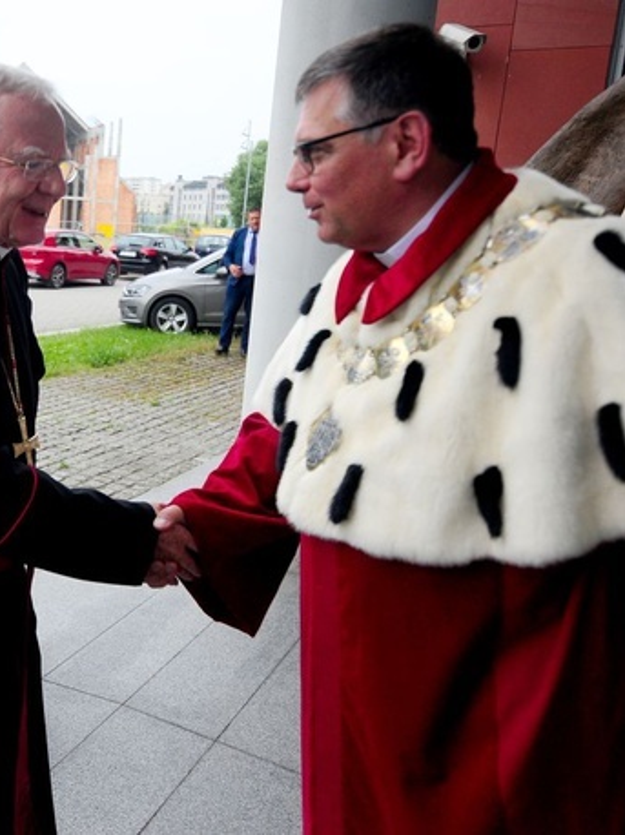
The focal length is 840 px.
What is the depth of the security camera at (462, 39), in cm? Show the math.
Edges: (438, 30), (482, 48)
Real span ≈ 35.2 cm
Span in pixels = √((482 - 438)² + (48 - 30)²) = 48 px
Distance = focal length × real span / span in pixels = 840 × 35.2 / 48 = 616.0 cm
